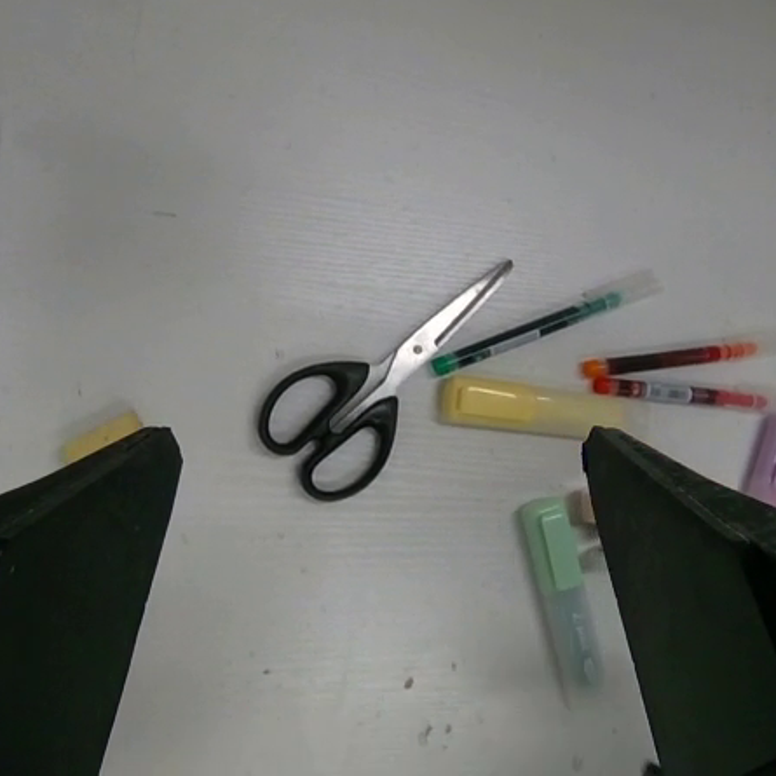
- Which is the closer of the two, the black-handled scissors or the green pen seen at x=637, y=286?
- the black-handled scissors
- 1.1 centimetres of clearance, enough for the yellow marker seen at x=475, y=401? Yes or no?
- no
